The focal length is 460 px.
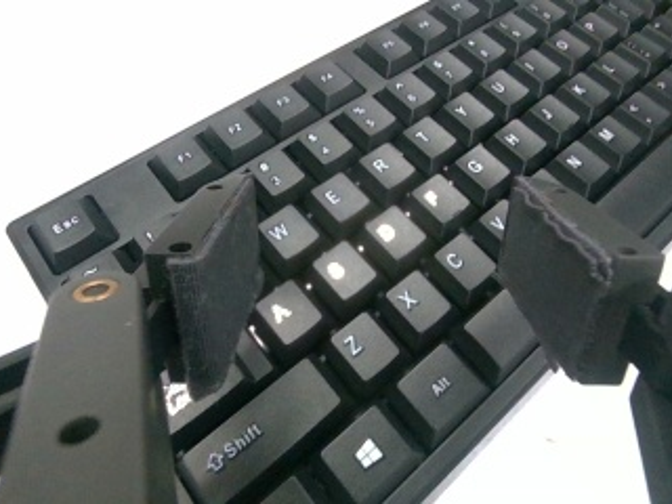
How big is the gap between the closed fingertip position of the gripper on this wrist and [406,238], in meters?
0.024

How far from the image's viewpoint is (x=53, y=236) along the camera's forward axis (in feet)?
0.414

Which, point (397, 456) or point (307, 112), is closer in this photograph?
point (397, 456)

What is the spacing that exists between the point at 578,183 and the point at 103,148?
0.164 m

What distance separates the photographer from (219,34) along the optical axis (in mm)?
200

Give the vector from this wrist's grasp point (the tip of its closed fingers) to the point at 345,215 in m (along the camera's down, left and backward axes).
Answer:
(-0.006, 0.005, -0.024)

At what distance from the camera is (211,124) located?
145 mm

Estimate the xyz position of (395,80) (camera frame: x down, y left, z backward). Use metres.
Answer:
(-0.059, -0.021, -0.157)

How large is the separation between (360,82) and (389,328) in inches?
3.55

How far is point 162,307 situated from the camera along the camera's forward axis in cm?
7.0

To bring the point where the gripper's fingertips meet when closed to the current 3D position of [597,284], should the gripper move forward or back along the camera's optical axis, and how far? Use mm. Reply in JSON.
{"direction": "back", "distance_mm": 47}

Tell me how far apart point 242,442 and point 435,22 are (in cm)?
15.9

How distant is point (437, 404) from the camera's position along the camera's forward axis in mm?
109

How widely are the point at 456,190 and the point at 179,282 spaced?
0.094m

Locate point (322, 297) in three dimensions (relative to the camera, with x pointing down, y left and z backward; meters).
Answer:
(0.012, 0.004, -0.123)

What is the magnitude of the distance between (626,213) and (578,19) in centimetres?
9.5

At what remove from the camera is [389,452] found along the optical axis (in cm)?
10.4

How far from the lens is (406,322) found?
11.8cm

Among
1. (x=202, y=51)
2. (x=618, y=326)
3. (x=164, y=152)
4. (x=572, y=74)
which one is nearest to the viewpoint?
(x=618, y=326)

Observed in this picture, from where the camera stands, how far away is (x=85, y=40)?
0.642 ft

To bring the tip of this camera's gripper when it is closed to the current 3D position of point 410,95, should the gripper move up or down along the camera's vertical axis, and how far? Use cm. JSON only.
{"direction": "up", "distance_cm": 4.9}

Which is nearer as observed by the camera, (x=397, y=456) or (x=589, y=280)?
(x=589, y=280)

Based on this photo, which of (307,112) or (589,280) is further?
(307,112)

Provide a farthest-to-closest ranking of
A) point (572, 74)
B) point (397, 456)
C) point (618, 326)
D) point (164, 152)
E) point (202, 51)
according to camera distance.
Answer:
point (202, 51)
point (572, 74)
point (164, 152)
point (397, 456)
point (618, 326)

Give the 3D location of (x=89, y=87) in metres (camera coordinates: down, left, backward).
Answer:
(-0.065, 0.097, -0.182)

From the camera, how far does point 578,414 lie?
125 millimetres
